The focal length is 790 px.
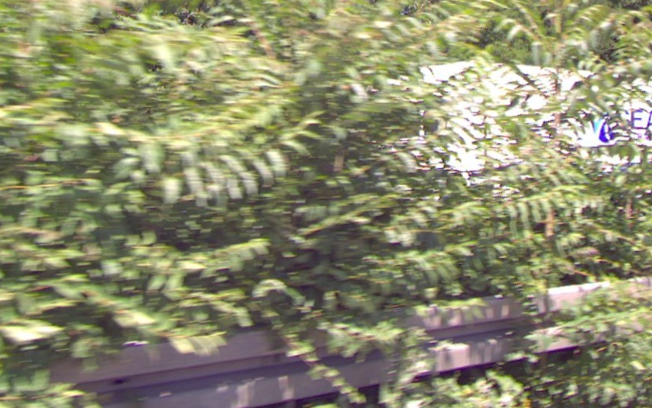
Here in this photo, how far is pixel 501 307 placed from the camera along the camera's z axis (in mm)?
3852

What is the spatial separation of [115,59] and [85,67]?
36cm

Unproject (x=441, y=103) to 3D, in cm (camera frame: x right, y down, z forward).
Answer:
(46, -40, 329)

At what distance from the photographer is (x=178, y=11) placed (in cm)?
3667

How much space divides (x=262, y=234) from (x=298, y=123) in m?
0.46

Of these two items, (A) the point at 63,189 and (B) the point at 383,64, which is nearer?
(A) the point at 63,189

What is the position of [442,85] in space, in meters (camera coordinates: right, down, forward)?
(0.51, -0.51, 3.57)

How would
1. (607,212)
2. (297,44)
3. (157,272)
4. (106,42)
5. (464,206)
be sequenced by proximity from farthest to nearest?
(607,212) > (464,206) > (297,44) > (157,272) > (106,42)

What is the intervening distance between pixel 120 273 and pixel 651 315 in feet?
7.62

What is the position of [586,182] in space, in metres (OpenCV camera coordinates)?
(1.31, -0.12, 4.22)

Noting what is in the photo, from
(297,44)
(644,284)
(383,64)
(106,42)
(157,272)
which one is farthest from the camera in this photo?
(644,284)

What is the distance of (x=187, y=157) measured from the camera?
251 cm

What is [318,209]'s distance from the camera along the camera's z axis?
2904mm

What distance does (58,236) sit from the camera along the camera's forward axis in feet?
7.37

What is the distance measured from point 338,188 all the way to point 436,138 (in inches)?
21.4

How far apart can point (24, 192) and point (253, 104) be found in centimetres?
97

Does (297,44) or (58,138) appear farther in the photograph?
(297,44)

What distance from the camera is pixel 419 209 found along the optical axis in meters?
2.90

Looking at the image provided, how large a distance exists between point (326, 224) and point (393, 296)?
58 cm

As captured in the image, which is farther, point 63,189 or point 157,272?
point 157,272

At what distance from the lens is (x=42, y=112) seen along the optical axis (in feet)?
7.35

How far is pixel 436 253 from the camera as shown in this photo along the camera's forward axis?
11.4 feet

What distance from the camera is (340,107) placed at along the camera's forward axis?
3.11 metres
